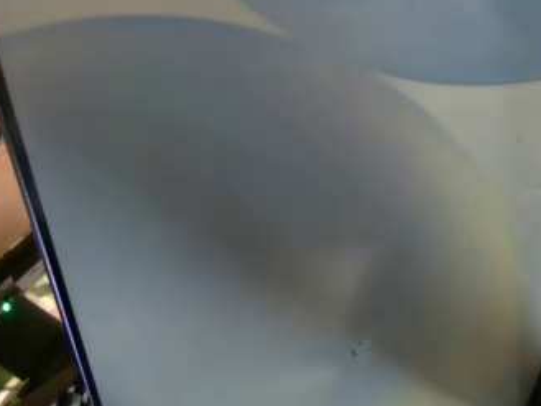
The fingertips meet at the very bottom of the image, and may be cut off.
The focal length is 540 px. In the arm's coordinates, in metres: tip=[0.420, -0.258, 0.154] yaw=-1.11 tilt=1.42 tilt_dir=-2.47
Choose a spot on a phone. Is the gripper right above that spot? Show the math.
Phone: at (309, 203)
Spot straight below the gripper: (288, 391)
Offset right in the picture ≈ 0.032 m
Offset up in the picture ≈ 0.020 m
Picture right, in the arm's axes = (cos(yaw), sin(yaw)) = (cos(-1.11), sin(-1.11)) = (0.445, -0.896)
Picture up, in the arm's axes = (-sin(yaw), cos(yaw)) = (0.896, 0.445)
Move = offset right · picture right + offset up · picture up = 0.032 · (0.445, -0.896) + 0.020 · (0.896, 0.445) = (0.032, -0.020) m
Goal = tip + move = (0.420, -0.258) + (0.032, -0.020) = (0.452, -0.278) m
Distance to move = √(0.032² + (-0.020)²) = 0.038 m
Lined up (within 0.02 m)? 0.038 ≥ 0.02, so no
